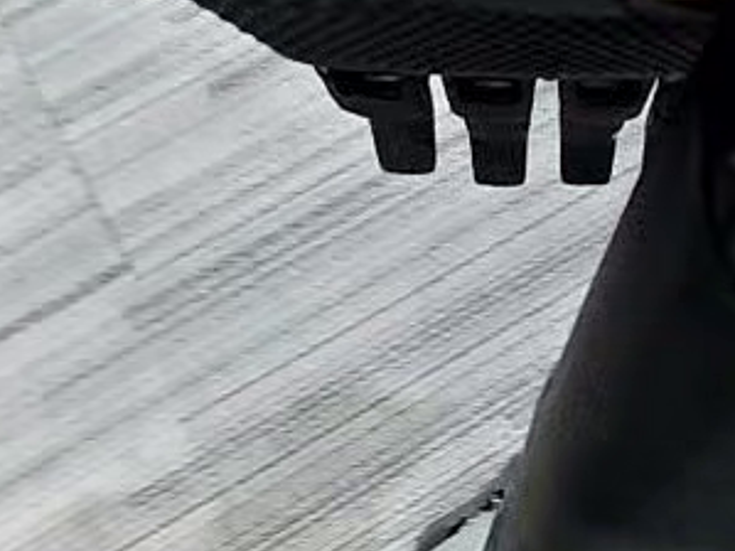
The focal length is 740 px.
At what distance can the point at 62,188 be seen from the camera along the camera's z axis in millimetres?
700

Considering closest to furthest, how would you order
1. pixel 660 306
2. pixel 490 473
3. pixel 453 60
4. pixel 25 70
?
pixel 660 306 < pixel 453 60 < pixel 490 473 < pixel 25 70

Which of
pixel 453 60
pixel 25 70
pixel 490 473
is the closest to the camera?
pixel 453 60

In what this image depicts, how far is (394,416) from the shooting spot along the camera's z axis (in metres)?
0.607

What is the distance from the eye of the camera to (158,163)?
0.684 m

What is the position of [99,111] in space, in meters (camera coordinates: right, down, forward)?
(-0.214, -0.138, 0.703)

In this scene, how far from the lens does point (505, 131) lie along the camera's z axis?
0.161 m

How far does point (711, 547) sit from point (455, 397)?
1.772 feet

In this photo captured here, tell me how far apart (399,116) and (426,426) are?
1.554 ft

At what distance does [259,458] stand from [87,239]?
0.751ft

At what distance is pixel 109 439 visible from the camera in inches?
25.97

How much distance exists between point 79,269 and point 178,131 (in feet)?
0.445

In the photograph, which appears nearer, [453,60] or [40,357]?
[453,60]

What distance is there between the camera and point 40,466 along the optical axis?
670 mm

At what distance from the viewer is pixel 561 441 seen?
0.253 ft

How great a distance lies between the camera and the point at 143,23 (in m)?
0.708

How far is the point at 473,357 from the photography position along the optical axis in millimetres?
598

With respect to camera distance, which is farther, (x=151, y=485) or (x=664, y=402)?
(x=151, y=485)

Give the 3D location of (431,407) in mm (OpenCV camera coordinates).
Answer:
(50, 103, 601)

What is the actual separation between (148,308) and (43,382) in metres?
0.098

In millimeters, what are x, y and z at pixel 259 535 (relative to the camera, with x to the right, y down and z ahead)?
(-79, 199, 620)
